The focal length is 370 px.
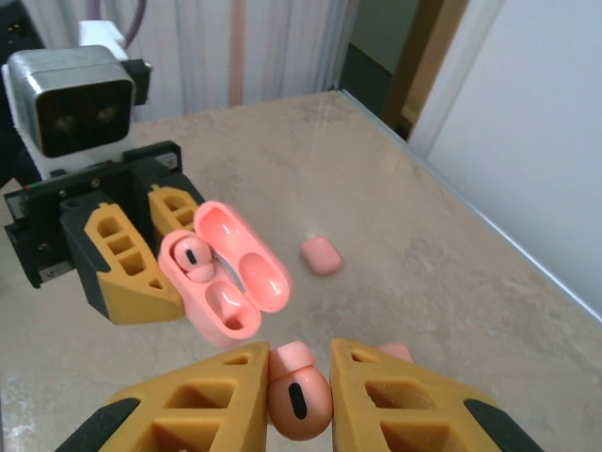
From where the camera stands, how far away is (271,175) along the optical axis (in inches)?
25.74

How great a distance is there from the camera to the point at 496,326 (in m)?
0.509

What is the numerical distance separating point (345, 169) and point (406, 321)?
31.3 centimetres

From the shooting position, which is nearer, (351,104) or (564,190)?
(564,190)

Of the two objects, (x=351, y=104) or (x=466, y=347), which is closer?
(x=466, y=347)

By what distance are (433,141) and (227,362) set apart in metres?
0.838

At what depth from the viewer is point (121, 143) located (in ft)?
0.687

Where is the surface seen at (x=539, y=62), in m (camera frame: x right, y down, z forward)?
(0.389, -0.260, 0.593)

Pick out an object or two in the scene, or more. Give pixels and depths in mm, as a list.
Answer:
- earbud [299,403]: 82 mm

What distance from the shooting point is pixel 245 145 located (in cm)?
70.3

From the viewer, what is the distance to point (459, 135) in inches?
29.93

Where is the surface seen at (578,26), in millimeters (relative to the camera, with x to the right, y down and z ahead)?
(407, -286, 535)

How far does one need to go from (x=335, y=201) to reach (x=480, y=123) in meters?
0.338

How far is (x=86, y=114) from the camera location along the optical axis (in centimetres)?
16.7

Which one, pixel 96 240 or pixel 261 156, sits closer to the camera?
pixel 96 240

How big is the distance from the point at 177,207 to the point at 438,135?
73.6cm

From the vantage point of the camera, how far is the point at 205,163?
652 mm

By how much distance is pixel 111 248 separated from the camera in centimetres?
17.1
